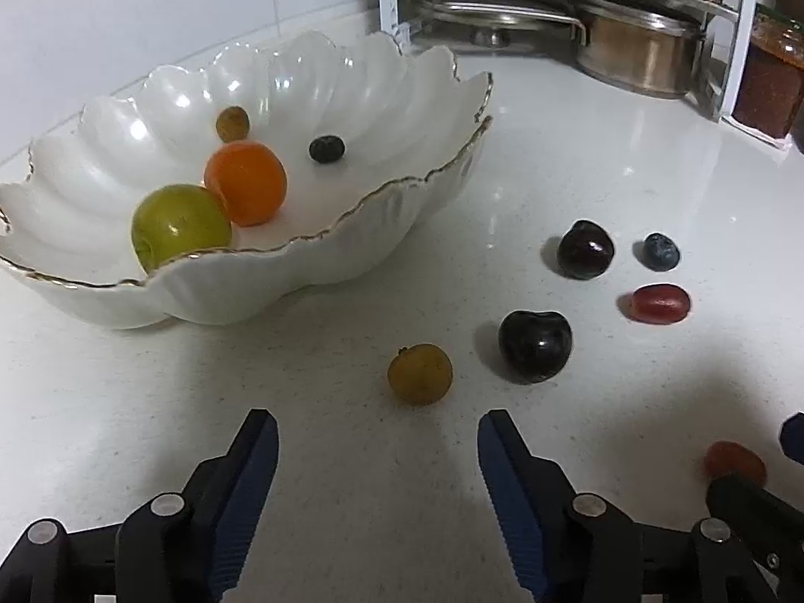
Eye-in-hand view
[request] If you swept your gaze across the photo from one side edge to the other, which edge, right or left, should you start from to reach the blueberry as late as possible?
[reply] left
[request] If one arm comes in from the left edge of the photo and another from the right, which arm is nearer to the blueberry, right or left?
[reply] right
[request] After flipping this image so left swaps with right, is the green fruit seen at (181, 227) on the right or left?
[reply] right
